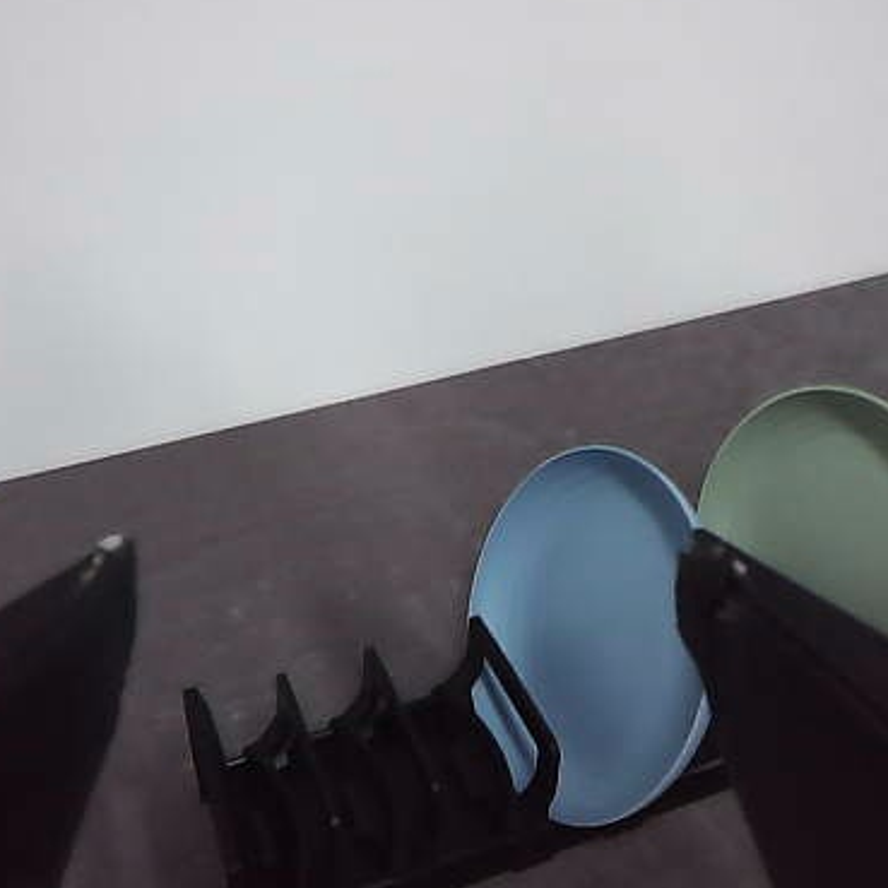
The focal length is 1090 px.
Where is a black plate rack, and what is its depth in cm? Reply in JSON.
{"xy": [352, 819], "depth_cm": 59.5}
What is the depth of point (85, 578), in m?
0.116
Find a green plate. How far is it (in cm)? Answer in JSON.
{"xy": [829, 482], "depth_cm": 66.7}
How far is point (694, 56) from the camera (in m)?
0.958
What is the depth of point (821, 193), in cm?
108.5
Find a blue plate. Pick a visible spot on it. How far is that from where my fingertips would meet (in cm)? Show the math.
Where the fingertips would meet: at (409, 571), depth ≈ 13.3 cm
Blue plate: at (588, 540), depth ≈ 63.8 cm
Forward = object depth − fingertip depth = 63.8 − 13.3 = 50.5 cm
Right of the fingertips ≈ 10.4 cm
Down from the fingertips ≈ 8.4 cm
Distance = √(forward² + right² + down²) = √(50.5² + 10.4² + 8.4²) = 52.2 cm
